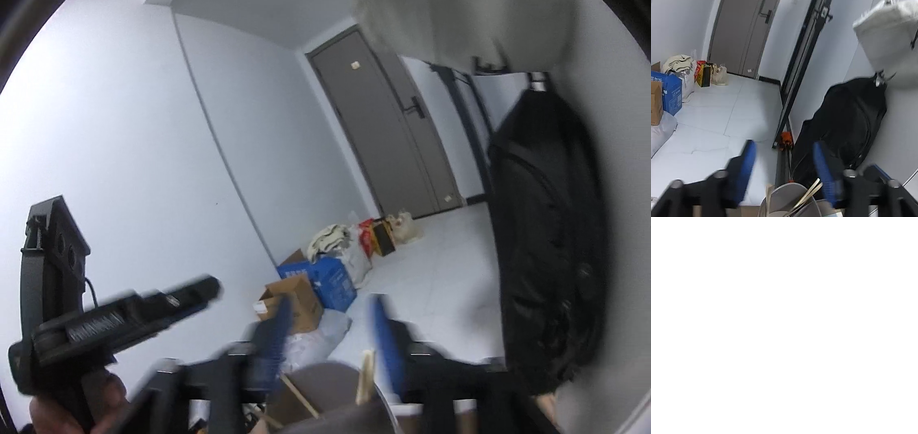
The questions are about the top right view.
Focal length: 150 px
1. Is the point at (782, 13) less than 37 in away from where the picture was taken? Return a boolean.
false
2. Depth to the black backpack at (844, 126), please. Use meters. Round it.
Roughly 0.40 m from the viewpoint.
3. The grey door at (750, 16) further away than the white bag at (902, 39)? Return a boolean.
true
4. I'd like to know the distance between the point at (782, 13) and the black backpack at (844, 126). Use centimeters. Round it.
Around 211 cm, point to point.
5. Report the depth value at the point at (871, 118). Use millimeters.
It's 363 mm away.
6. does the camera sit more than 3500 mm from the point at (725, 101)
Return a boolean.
false
